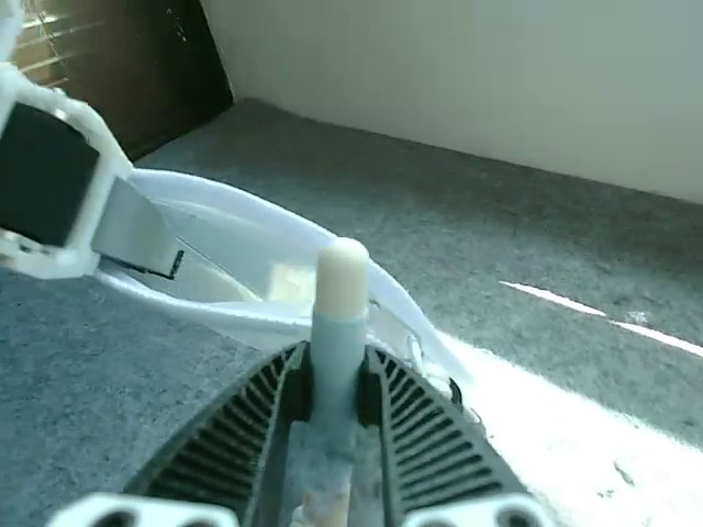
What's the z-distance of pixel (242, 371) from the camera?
Somewhere near 36 cm.
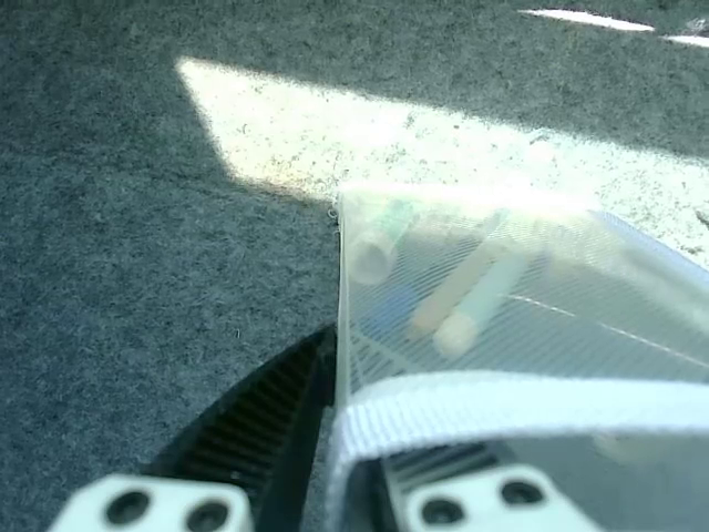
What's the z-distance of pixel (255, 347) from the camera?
Somewhere near 27 cm.
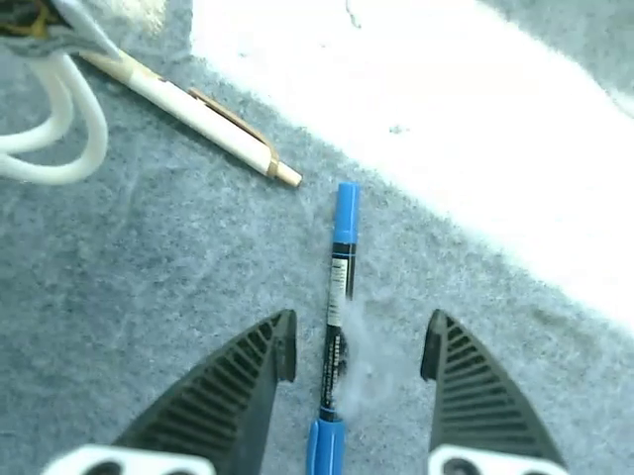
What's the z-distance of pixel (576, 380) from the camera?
Somewhere near 21 cm.
